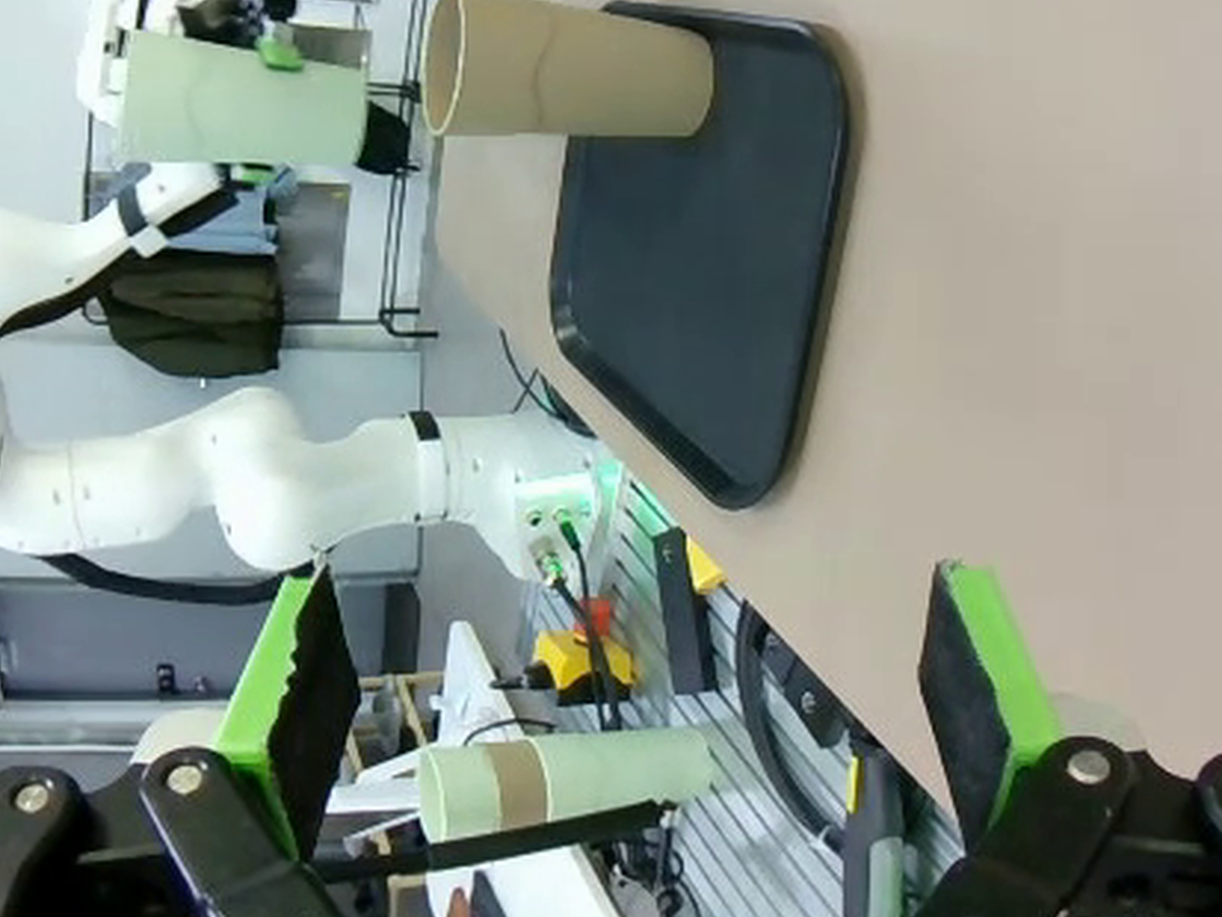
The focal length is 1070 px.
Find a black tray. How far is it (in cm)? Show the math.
Position in the image: (690, 255)
Opposite edges: (660, 448), (730, 16)
Apparent size = sqrt((730 - 660)^2 + (448 - 16)^2) = 438 px
Physical size ≈ 26.3 cm
Depth = focal length * physical size / apparent size = 1070 * 26.3 / 438 = 64.2 cm
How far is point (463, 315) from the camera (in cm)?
419.0
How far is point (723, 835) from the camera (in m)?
0.86
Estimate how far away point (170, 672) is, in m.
4.82
